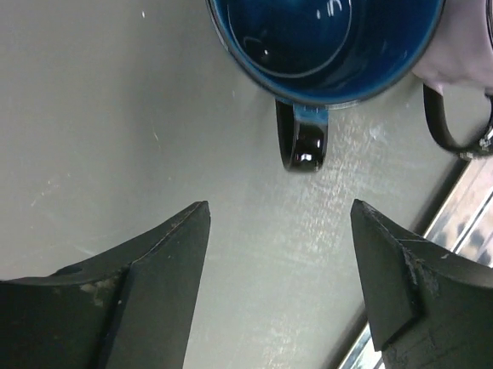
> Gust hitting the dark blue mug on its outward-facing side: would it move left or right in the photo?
left
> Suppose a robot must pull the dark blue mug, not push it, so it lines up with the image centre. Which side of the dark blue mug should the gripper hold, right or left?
left
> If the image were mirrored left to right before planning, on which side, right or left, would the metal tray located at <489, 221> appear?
left
